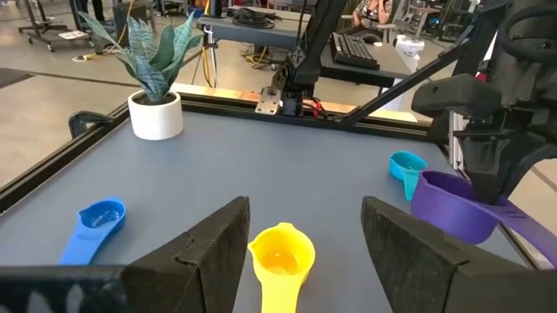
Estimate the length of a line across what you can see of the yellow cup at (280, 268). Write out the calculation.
Actual span ≈ 6.5 cm
Endpoints: (255, 274), (314, 262)
Span in the image = sqrt((314 - 255)^2 + (274 - 262)^2) = 60 px
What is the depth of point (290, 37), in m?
0.965
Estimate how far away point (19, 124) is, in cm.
233.3
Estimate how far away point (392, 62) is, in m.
1.052
